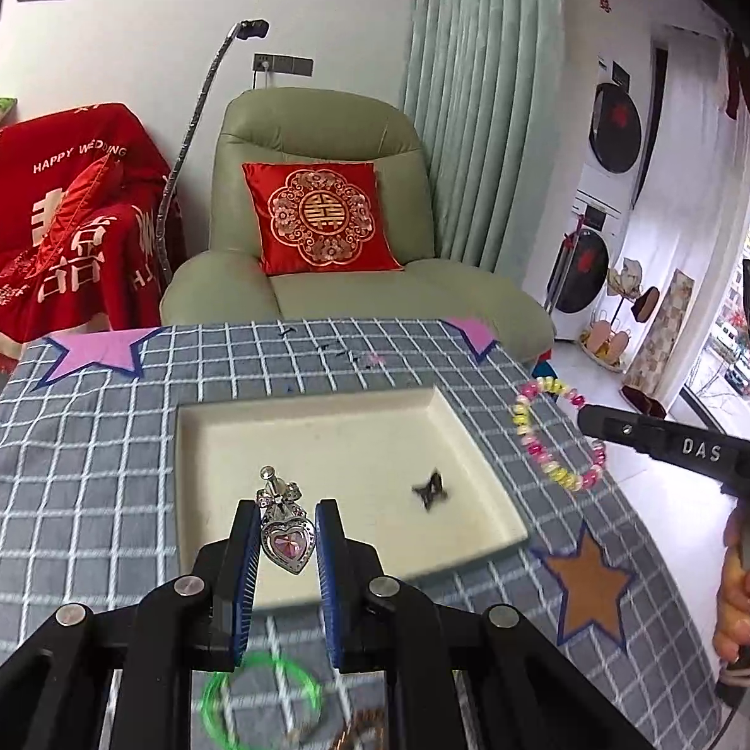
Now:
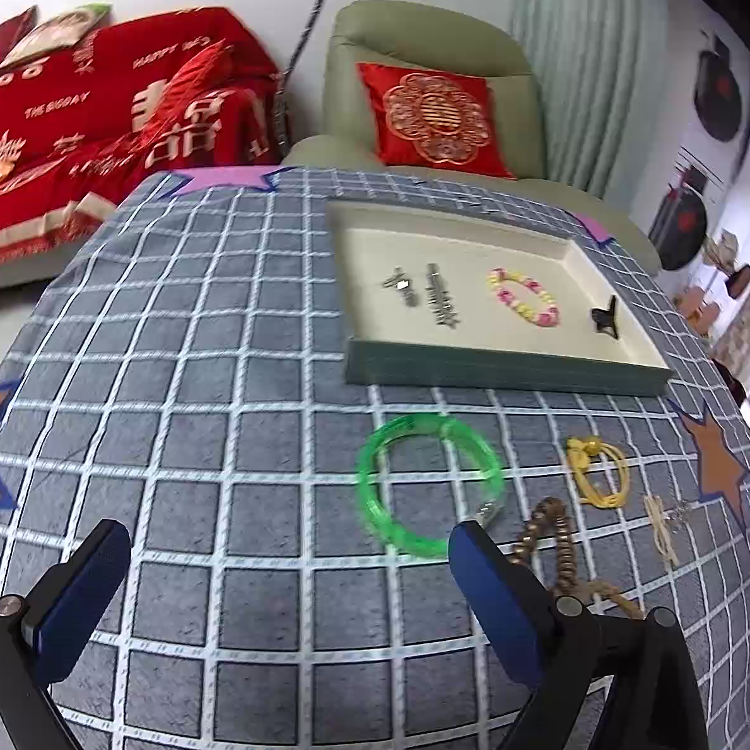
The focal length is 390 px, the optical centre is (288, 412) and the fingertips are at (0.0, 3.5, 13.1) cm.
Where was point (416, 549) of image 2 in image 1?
out of view
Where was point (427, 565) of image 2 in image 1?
out of view
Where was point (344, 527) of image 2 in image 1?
[199, 740]
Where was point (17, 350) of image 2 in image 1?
out of view
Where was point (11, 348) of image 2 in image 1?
out of view
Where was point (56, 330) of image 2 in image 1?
out of view
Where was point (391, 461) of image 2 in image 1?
[231, 688]
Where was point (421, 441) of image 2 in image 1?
[255, 671]
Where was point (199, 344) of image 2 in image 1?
[77, 588]
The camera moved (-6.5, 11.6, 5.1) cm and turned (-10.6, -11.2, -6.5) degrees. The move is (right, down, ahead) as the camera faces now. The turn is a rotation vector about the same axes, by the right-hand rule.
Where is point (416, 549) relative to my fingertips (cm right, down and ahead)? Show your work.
Match in image 1: out of view, so can't triangulate
Depth by eye: about 16.4 cm
Right of the camera: about 5.8 cm
Down from the camera: about 6.2 cm
From the fingertips = (right, down, depth) - fingertips = (5.8, 6.2, 16.4) - (0.0, 3.5, 13.1) = (5.8, 2.7, 3.3) cm
Would closing now pinch that exact spot? no
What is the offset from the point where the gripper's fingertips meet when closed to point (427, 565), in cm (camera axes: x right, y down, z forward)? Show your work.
Match in image 1: out of view, so can't triangulate
Depth by eye: about 16.2 cm
Right of the camera: about 6.4 cm
Down from the camera: about 7.1 cm
From the fingertips = (right, down, depth) - fingertips = (6.4, 7.1, 16.2) - (0.0, 3.5, 13.1) = (6.4, 3.6, 3.1) cm
Would closing now pinch that exact spot? no
